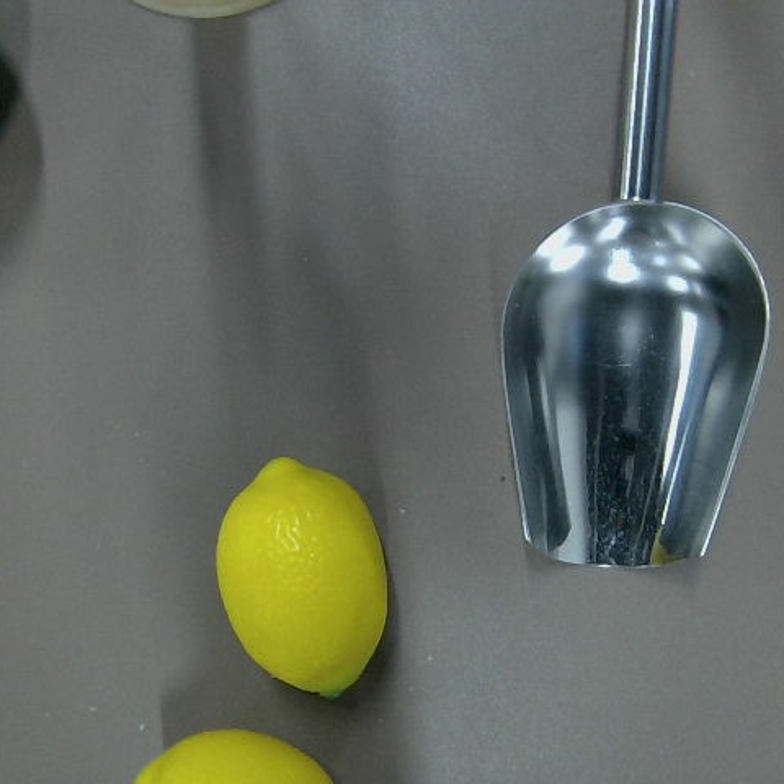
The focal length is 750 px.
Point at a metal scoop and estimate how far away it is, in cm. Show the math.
Pixel: (632, 384)
Endpoints: (531, 256), (768, 324)
Apparent size = sqrt((768 - 531)^2 + (324 - 256)^2) = 247 px
Physical size: about 9.1 cm
Depth = focal length * physical size / apparent size = 750 * 9.1 / 247 = 27.6 cm
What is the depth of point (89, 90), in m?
0.356
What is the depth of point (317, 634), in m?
0.275
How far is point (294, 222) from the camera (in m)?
0.343
